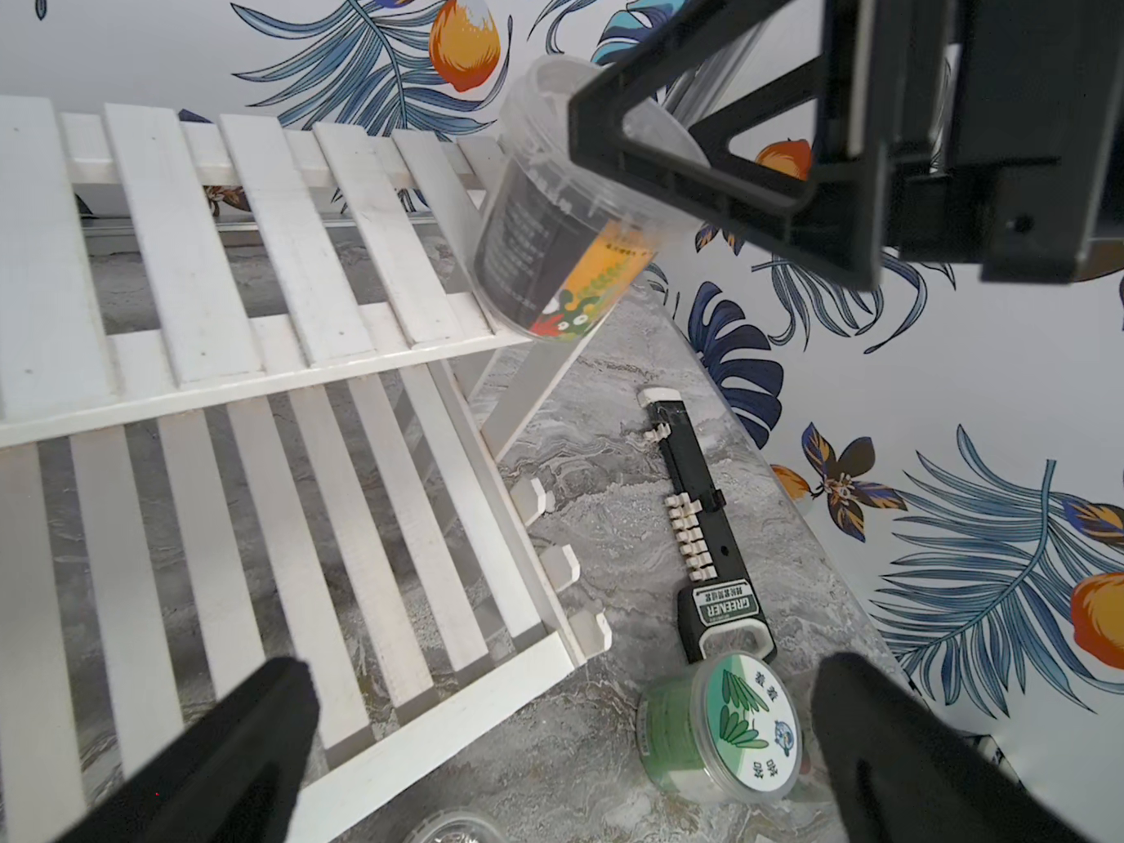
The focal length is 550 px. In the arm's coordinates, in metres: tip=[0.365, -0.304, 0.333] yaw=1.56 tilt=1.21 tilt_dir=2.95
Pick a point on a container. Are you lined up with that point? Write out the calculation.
Container: at (559, 206)
Spot straight below the gripper: (364, 792)
Offset right in the picture: about -0.005 m, after correcting for the viewing angle (in raw pixels, the point is right of the landing spot)
Offset up in the picture: about 0.124 m
Picture right, in the arm's axes = (cos(yaw), sin(yaw)) = (cos(1.56), sin(1.56)) = (0.011, 1.000)
Picture up, in the arm's axes = (-sin(yaw), cos(yaw)) = (-1.000, 0.011)
Move = offset right * picture right + offset up * picture up = -0.005 * (0.011, 1.000) + 0.124 * (-1.000, 0.011) = (-0.124, -0.004) m
New position = tip + move = (0.365, -0.304) + (-0.124, -0.004) = (0.241, -0.308) m
Length of the move = sqrt((-0.124)^2 + (-0.004)^2) = 0.124 m
Lined up (within 0.02 m)? 0.124 >= 0.02, so no
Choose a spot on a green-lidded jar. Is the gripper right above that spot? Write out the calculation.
Green-lidded jar: at (726, 733)
Spot straight below the gripper: (364, 792)
Offset right in the picture: about 0.235 m
Offset up in the picture: about 0.044 m
Picture right, in the arm's axes = (cos(yaw), sin(yaw)) = (cos(1.56), sin(1.56)) = (0.011, 1.000)
Picture up, in the arm's axes = (-sin(yaw), cos(yaw)) = (-1.000, 0.011)
Move = offset right * picture right + offset up * picture up = 0.235 * (0.011, 1.000) + 0.044 * (-1.000, 0.011) = (-0.041, 0.235) m
New position = tip + move = (0.365, -0.304) + (-0.041, 0.235) = (0.324, -0.069) m
Length of the move = sqrt((-0.041)^2 + 0.235^2) = 0.239 m
Lined up (within 0.02 m)? 0.239 >= 0.02, so no
